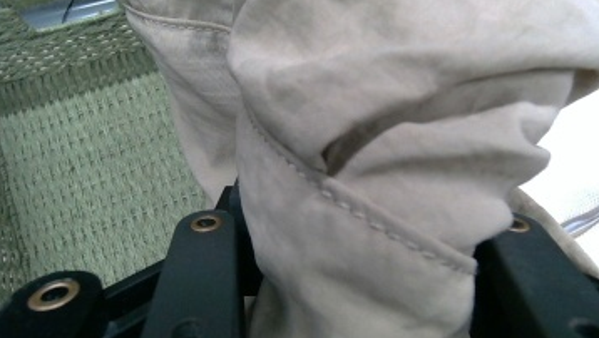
Distance, the spot at pixel (x=342, y=72) to the cloth @ (x=397, y=117)? A rough figure will do. -> 1 centimetre
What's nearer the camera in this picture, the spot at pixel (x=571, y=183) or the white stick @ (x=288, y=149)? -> not found
